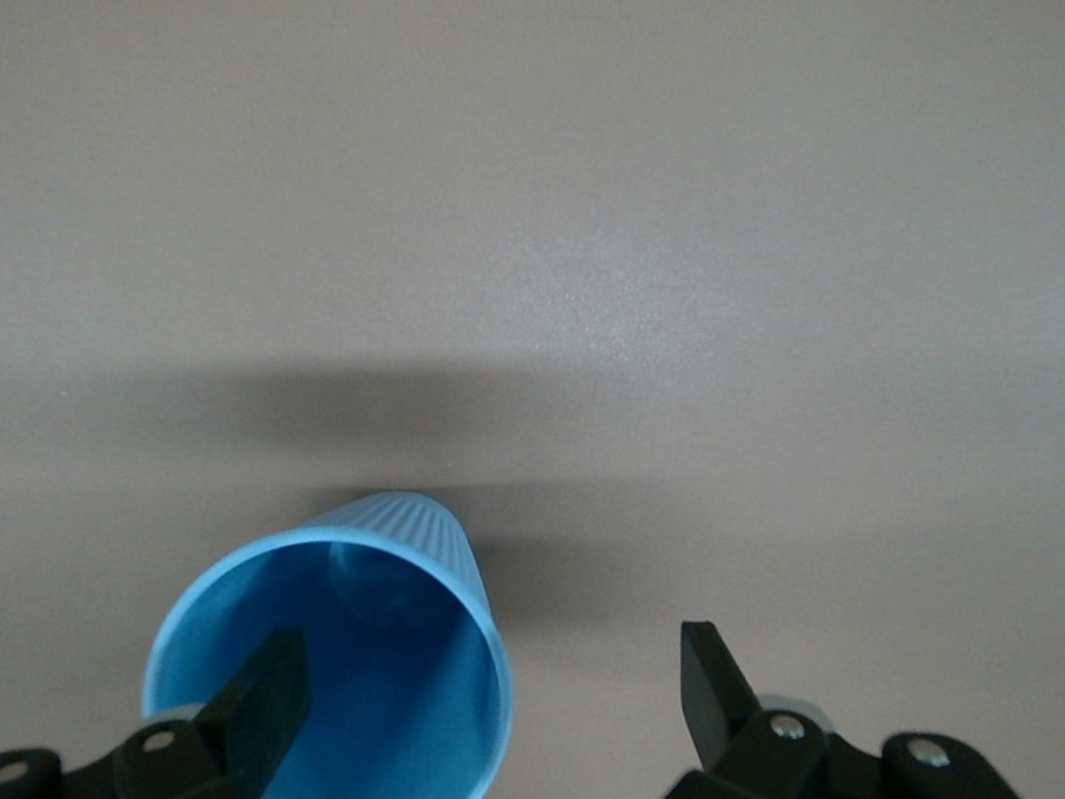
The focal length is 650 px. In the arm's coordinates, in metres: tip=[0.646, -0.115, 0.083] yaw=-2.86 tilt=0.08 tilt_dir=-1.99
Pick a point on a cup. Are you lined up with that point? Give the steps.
Cup: pixel (378, 578)
Spot straight below the gripper: (494, 636)
Offset right in the picture: about -0.044 m
Offset up in the picture: about -0.009 m, ignoring height (the point only appears above the landing spot because of the viewpoint)
Picture right, in the arm's axes = (cos(yaw), sin(yaw)) = (cos(-2.86), sin(-2.86)) = (-0.961, -0.278)
Picture up, in the arm's axes = (-sin(yaw), cos(yaw)) = (0.278, -0.961)
Move = offset right * picture right + offset up * picture up = -0.044 * (-0.961, -0.278) + (-0.009) * (0.278, -0.961) = (0.040, 0.021) m
New position = tip + move = (0.646, -0.115) + (0.040, 0.021) = (0.686, -0.094) m
Length of the move = sqrt(0.040^2 + 0.021^2) = 0.045 m
Lined up (within 0.02 m)? 0.045 >= 0.02, so no
